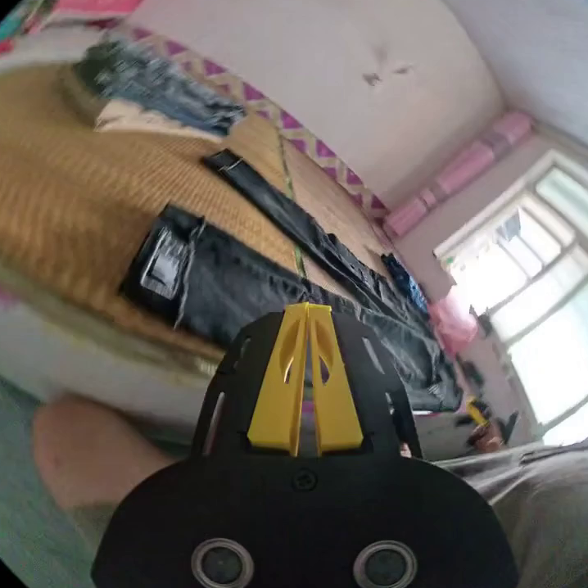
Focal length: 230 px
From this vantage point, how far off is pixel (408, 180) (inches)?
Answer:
126.8 inches
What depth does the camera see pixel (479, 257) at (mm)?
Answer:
2534 millimeters
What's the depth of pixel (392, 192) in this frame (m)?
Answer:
3.385 meters
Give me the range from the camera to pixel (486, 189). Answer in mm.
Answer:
2411 millimeters
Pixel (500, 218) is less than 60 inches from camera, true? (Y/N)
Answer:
N
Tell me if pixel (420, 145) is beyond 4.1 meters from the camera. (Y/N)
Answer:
N
